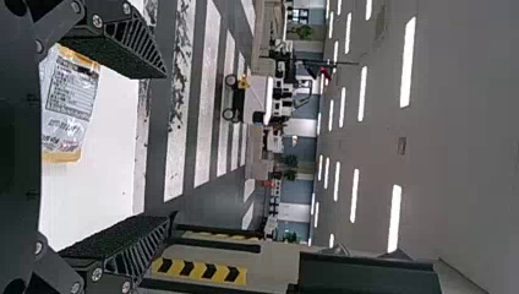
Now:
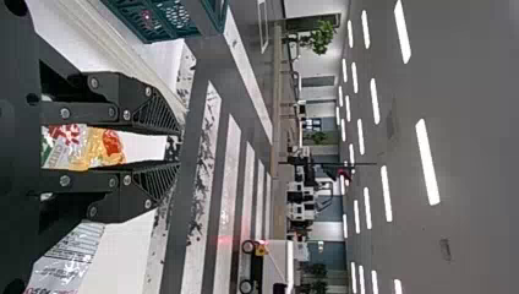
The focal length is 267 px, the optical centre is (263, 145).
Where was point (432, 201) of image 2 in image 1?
[402, 103]
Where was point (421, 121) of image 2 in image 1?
[413, 20]
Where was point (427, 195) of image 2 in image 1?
[400, 97]
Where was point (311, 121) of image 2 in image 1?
[298, 12]
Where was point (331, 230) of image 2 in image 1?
[305, 127]
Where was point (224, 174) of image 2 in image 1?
[203, 64]
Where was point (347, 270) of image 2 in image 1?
[315, 161]
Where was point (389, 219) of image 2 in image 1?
[360, 119]
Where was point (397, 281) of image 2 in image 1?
[356, 170]
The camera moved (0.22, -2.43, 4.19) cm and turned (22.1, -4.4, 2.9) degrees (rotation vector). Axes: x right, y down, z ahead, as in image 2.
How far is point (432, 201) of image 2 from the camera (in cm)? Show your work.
Match in image 1: (402, 103)
Lens distortion: small
Corrected for the turn = (402, 103) rotated by (-22.1, 4.4, -2.9) degrees = (431, 200)
Disparity in x = 431 - 432 = -1 px, too small to triangulate
Depth ≈ 364.0 cm
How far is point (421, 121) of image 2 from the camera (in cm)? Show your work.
Match in image 1: (413, 20)
Lens distortion: small
Corrected for the turn = (413, 20) rotated by (-22.1, 4.4, -2.9) degrees = (421, 121)
Disparity in x = 421 - 421 = 0 px, too small to triangulate
Depth ≈ 395.9 cm
